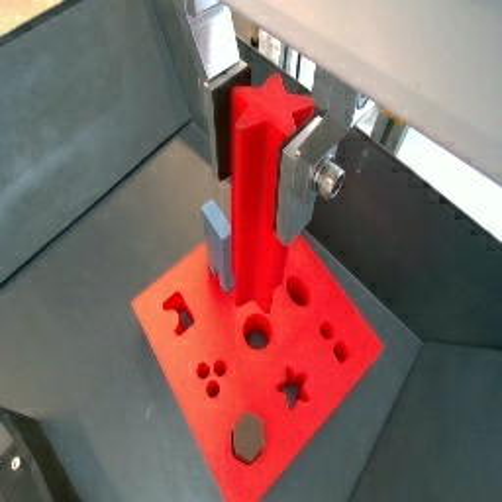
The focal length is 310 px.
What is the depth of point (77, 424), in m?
0.383
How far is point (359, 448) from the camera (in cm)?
38.1
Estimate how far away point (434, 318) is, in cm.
40.8
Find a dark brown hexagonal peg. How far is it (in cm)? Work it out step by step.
Position in the image: (248, 434)
Opposite edges: (232, 438), (263, 438)
Span in pixels = 263 − 232 = 31 px
Physical span ≈ 3.0 cm
Depth = focal length × physical span ÷ span in pixels = 310 × 3.0 ÷ 31 = 30.0 cm
